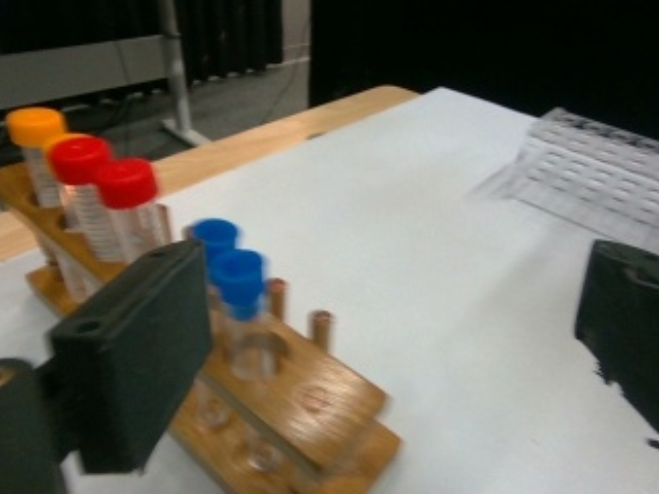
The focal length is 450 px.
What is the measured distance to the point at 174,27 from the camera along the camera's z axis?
1591 millimetres

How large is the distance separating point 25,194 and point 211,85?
7.584 ft

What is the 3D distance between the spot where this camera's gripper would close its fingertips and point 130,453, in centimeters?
6.8

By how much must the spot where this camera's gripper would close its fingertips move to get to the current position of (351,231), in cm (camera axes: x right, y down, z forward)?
(0.2, -1.9, 25.5)

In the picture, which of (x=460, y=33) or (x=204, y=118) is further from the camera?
(x=204, y=118)

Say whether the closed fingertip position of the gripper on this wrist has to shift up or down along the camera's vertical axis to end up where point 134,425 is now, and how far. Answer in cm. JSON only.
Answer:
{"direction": "down", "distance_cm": 2.0}

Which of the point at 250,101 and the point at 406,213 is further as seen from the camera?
the point at 250,101

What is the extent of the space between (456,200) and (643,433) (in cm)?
24.1

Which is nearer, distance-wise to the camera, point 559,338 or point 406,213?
point 559,338

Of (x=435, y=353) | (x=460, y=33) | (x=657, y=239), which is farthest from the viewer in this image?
(x=460, y=33)

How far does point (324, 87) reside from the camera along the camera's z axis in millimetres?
1607

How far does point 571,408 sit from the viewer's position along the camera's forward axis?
0.244m

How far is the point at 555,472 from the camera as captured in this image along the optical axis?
0.215m

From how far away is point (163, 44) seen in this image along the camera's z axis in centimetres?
160.5

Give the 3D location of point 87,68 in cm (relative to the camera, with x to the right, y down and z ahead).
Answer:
(-80.7, -59.6, 152.2)

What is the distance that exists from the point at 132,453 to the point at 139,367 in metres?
0.012

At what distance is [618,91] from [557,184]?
0.711 meters

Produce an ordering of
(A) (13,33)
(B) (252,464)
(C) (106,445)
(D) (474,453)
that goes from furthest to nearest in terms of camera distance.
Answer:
(A) (13,33), (D) (474,453), (B) (252,464), (C) (106,445)

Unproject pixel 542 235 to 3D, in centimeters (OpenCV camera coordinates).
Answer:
(18.7, -1.0, 38.2)

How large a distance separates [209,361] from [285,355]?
0.026 metres

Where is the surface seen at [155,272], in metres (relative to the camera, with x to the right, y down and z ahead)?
(-0.030, 0.004, 0.078)

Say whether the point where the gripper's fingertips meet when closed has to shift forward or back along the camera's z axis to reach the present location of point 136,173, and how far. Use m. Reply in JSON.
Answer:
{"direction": "forward", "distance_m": 0.047}

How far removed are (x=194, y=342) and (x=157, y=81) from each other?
2.357 m

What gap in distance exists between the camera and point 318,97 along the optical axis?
1633mm

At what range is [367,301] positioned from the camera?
0.996 ft

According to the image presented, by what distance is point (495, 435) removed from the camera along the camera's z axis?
229 mm

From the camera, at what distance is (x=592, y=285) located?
0.278 ft
